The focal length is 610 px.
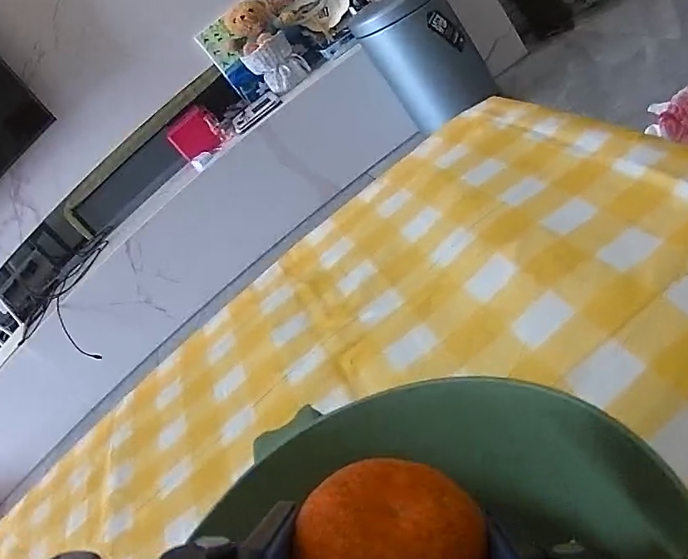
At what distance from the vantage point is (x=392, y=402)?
0.21 metres

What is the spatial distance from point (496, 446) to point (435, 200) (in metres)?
0.30

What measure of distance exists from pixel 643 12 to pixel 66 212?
1.83 meters

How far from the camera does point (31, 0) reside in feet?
5.06

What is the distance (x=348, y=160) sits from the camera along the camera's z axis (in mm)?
1718

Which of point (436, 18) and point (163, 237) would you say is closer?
point (436, 18)

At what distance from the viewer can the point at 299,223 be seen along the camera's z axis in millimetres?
1751

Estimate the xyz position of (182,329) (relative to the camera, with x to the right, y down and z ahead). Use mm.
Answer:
(-454, 132, 1722)

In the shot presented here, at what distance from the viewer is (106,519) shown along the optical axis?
17.03 inches

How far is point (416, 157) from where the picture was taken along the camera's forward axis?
1.830ft

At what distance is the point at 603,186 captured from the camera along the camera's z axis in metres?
0.36

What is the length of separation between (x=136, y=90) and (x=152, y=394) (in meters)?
1.46

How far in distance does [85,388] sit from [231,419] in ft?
4.91

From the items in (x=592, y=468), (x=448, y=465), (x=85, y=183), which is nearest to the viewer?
(x=592, y=468)

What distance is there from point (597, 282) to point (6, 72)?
1.76 metres

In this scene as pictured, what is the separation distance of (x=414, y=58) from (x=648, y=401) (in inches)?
53.27

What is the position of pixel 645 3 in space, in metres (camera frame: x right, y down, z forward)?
(0.877, -0.868, 1.601)

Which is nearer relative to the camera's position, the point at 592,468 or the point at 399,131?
the point at 592,468

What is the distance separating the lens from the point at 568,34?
67.45 inches

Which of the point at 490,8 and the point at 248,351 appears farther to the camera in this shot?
the point at 490,8

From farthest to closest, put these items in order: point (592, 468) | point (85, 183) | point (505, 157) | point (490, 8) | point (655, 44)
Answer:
point (85, 183)
point (490, 8)
point (655, 44)
point (505, 157)
point (592, 468)

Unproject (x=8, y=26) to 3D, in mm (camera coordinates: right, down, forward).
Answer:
(-990, -777, 1550)

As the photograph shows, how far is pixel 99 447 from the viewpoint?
0.53 metres
